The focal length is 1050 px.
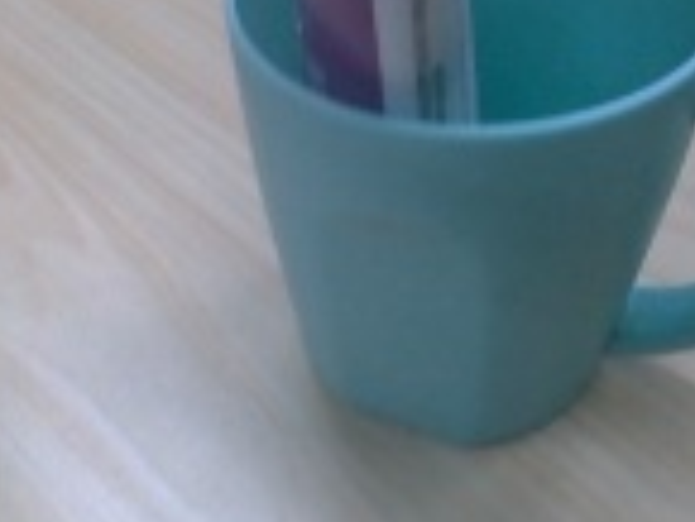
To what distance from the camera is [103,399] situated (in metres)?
0.251

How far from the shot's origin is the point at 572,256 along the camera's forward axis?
0.621 feet

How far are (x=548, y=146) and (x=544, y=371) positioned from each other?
6.9 cm

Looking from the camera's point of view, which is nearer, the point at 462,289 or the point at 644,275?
the point at 462,289

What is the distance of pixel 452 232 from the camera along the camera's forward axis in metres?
0.179

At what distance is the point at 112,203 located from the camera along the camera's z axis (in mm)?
298

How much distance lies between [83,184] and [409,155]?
0.163 m

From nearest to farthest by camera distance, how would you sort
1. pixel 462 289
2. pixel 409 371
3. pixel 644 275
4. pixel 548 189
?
1. pixel 548 189
2. pixel 462 289
3. pixel 409 371
4. pixel 644 275

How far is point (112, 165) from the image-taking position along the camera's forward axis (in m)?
0.308

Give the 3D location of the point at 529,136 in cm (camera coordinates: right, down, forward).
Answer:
(2.7, -1.9, 16.2)

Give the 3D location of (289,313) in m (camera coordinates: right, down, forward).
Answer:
(-0.015, 0.013, 0.268)

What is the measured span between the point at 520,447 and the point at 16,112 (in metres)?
0.193

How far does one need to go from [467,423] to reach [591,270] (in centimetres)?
5.2

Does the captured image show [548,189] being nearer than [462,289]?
Yes

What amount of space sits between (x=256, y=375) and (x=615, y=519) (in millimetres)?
87

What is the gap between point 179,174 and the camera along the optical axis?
1.001 ft

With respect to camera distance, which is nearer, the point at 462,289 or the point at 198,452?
the point at 462,289

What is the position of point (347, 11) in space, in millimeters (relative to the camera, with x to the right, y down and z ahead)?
(0, -37, 154)

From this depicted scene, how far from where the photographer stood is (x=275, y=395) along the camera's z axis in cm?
25.0

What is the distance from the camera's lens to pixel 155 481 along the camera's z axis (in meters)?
0.235

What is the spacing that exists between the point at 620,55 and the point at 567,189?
0.218 feet

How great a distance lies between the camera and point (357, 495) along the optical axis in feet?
0.760

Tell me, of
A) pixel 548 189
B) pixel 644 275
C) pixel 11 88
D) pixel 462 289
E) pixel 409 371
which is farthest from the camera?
pixel 11 88
